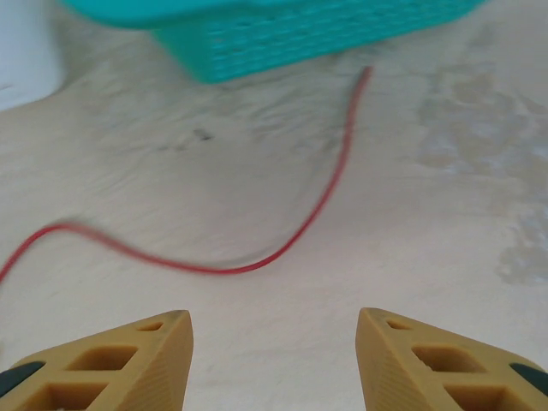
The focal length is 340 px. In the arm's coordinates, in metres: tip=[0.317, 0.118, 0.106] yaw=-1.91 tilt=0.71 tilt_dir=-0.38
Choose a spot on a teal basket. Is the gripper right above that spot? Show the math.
Teal basket: at (223, 40)
Spot straight below the gripper: (268, 305)
Error right in the picture ≈ -0.022 m
Error up in the picture ≈ 0.119 m
Picture right, in the arm's axes = (cos(yaw), sin(yaw)) = (cos(-1.91), sin(-1.91)) = (-0.333, -0.943)
Picture up, in the arm's axes = (-sin(yaw), cos(yaw)) = (0.943, -0.333)
Move = error right × picture right + error up × picture up = -0.022 × (-0.333, -0.943) + 0.119 × (0.943, -0.333) = (0.120, -0.019) m
New position = tip + move = (0.317, 0.118) + (0.120, -0.019) = (0.437, 0.099) m
Distance to move = √(0.120² + (-0.019)²) = 0.121 m
Lined up (within 0.02 m)? 0.121 ≥ 0.02, so no
